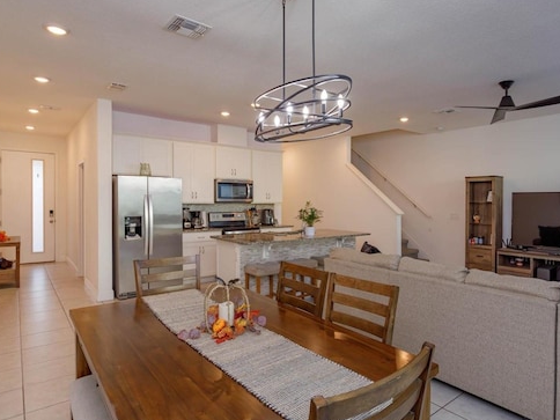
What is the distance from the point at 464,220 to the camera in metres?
6.51

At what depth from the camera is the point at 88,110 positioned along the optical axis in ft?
18.5

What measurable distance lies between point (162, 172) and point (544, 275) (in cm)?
602

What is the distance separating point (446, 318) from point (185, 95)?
403 cm

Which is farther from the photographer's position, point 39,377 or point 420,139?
point 420,139

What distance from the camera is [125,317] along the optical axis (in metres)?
2.09

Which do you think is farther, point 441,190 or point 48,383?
point 441,190

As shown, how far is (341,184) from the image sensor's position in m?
7.34

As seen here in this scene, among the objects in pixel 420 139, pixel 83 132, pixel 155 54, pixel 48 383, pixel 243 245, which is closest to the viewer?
pixel 48 383

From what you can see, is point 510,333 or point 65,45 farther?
point 65,45

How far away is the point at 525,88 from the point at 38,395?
5.58 m

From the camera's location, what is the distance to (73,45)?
339 centimetres

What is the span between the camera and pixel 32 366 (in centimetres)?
325

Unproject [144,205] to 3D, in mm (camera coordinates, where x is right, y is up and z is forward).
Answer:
(-1863, 58, 5316)

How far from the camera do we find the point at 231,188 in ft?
21.9

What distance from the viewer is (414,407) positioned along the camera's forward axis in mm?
1091

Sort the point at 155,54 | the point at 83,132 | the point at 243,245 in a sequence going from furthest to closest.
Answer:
the point at 83,132, the point at 243,245, the point at 155,54

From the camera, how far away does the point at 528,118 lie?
5658 millimetres

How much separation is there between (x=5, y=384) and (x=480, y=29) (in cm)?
456

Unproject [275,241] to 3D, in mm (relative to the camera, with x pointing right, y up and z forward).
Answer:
(-35, -377, 4419)

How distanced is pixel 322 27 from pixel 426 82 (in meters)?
1.81

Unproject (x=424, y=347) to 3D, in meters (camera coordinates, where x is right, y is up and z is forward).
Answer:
(0.42, -0.40, 1.01)

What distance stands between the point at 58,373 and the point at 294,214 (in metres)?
6.08
